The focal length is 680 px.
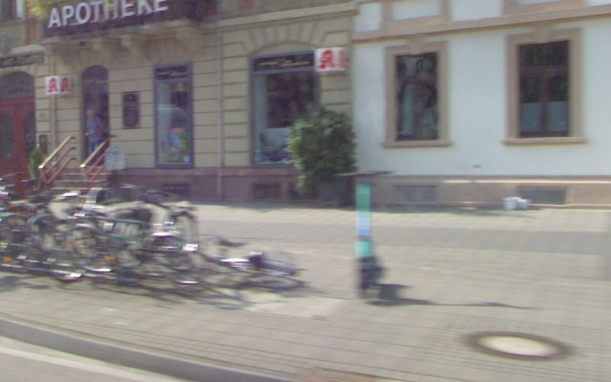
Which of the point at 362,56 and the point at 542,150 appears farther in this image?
the point at 362,56

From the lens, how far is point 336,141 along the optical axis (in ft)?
55.0

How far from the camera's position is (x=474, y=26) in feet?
50.0

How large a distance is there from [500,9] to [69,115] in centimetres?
1224

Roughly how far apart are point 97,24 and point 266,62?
503cm

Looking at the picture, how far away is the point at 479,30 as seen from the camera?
15.3 meters

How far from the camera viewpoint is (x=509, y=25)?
15.0 meters

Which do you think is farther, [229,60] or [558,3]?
[229,60]

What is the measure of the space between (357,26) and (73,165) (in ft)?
30.4

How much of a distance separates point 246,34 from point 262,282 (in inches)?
415

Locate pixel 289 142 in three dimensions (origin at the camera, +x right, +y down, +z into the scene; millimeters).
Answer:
(-386, -1044, 15548)

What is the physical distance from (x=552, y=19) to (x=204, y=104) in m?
8.26

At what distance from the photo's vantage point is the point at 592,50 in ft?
48.2

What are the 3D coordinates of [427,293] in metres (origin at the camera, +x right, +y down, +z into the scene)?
(1.23, 1.02, 7.45)

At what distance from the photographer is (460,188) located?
51.5 feet

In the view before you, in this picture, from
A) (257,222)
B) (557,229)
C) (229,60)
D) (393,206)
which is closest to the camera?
(557,229)

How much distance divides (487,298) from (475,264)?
2.21 m

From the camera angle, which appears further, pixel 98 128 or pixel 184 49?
pixel 98 128

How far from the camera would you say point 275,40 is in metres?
17.0

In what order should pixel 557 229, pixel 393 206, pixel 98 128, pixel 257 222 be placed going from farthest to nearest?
pixel 98 128
pixel 393 206
pixel 257 222
pixel 557 229

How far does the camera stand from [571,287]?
812 cm

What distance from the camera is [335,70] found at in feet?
54.7

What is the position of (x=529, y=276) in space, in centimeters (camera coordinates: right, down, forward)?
(258, 96, 864)
